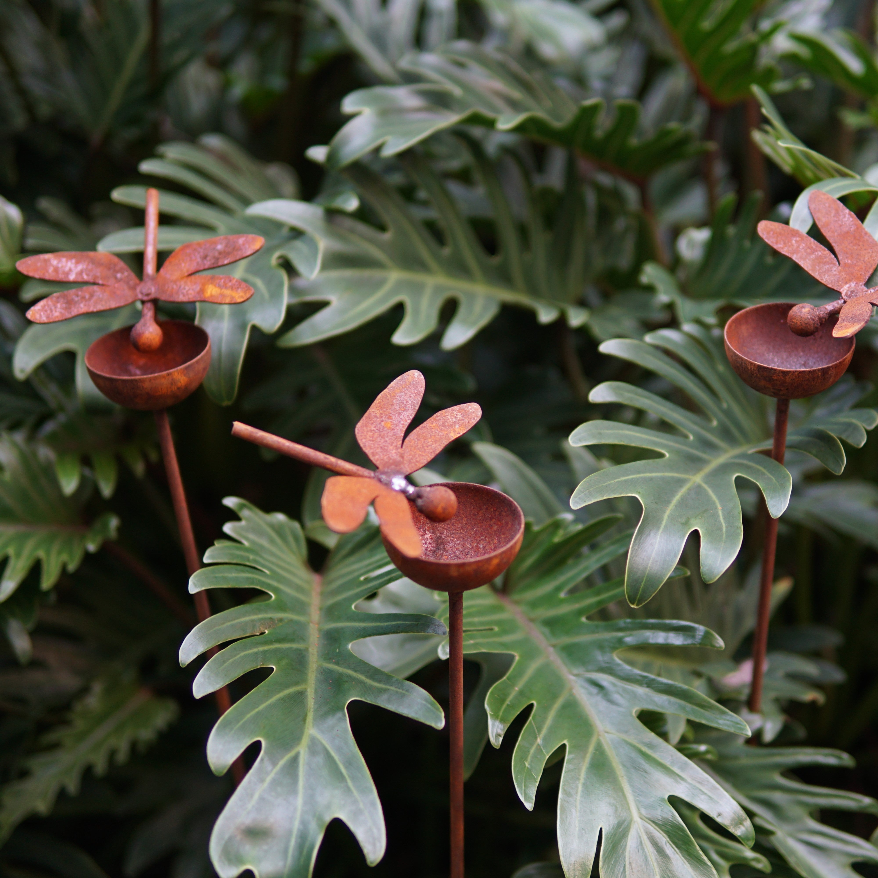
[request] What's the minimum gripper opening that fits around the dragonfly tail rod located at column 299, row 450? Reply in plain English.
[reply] The dragonfly tail rod located at column 299, row 450 is roughly 0.7 centimeters across.
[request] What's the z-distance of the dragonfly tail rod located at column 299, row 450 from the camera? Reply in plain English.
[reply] The distance between the lens and the dragonfly tail rod located at column 299, row 450 is 59.5 centimeters.
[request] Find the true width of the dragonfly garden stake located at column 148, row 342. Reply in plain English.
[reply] Width-wise, the dragonfly garden stake located at column 148, row 342 comes in at 12.9 centimeters.
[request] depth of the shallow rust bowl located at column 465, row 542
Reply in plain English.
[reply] From the look of it, the shallow rust bowl located at column 465, row 542 is 61.9 centimeters from the camera.
